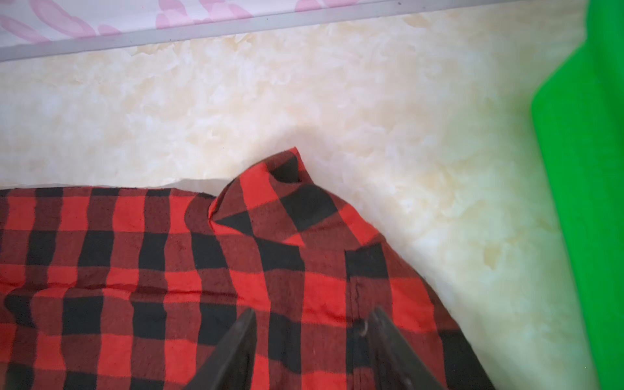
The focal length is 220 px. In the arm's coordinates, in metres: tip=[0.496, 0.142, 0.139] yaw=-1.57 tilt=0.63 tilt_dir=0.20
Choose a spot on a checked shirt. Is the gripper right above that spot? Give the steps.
Checked shirt: at (135, 270)
Spot straight below the gripper: (325, 273)
Offset right in the picture ~ -0.216 m
Offset up in the picture ~ -0.004 m
Picture right, in the arm's axes = (cos(yaw), sin(yaw)) = (cos(-1.57), sin(-1.57)) = (0.001, -1.000)
Picture up, in the arm's axes = (-sin(yaw), cos(yaw)) = (1.000, 0.001)
Move = offset right * picture right + offset up * picture up = -0.216 * (0.001, -1.000) + (-0.004) * (1.000, 0.001) = (-0.004, 0.216) m
Goal = tip + move = (0.496, 0.142) + (-0.004, 0.216) = (0.492, 0.358) m
Length of the move = sqrt((-0.004)**2 + 0.216**2) = 0.216 m
Lined up (within 0.02 m)? 0.216 >= 0.02, so no
